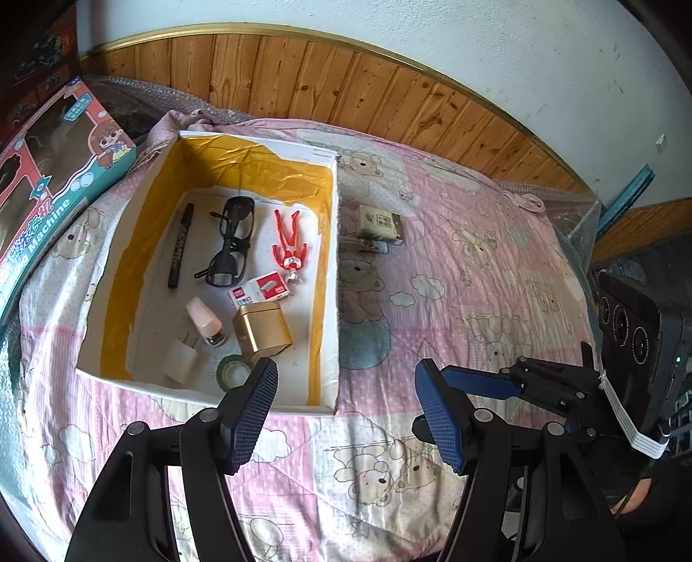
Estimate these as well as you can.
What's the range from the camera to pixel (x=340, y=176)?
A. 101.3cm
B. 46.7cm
B
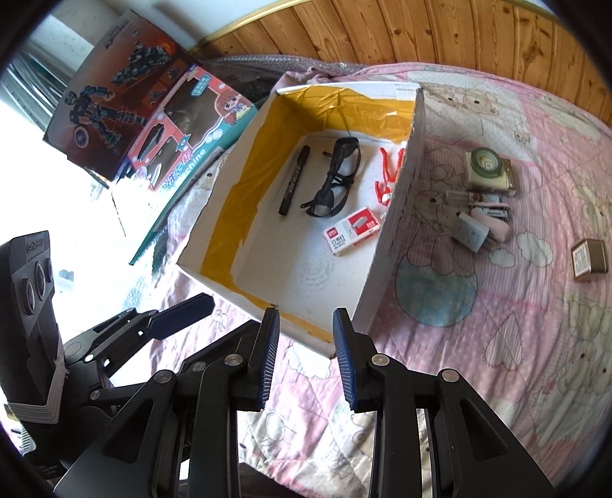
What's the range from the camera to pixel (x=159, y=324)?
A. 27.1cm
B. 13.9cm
B
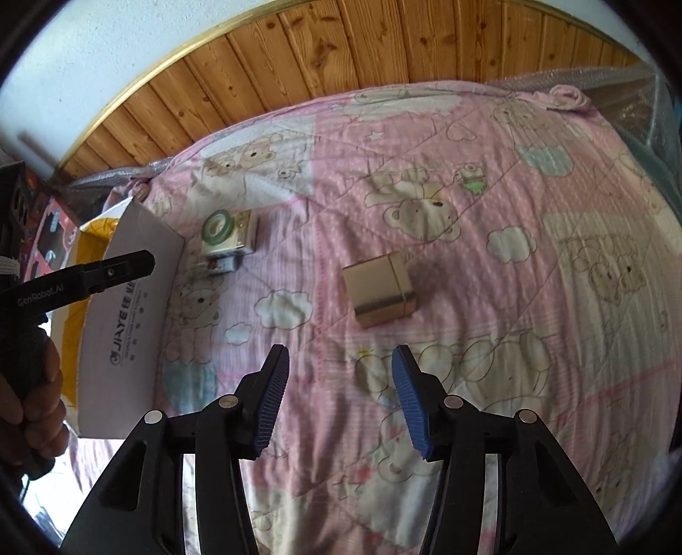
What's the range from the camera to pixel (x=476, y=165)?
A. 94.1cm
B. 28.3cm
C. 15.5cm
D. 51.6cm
B
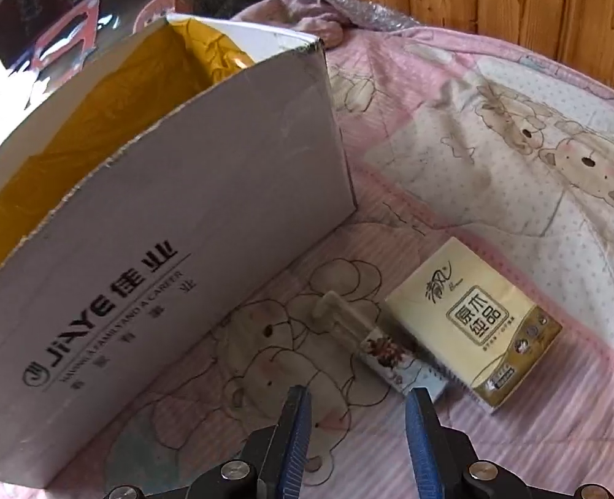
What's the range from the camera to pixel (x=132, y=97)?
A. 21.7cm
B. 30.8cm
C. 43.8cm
B
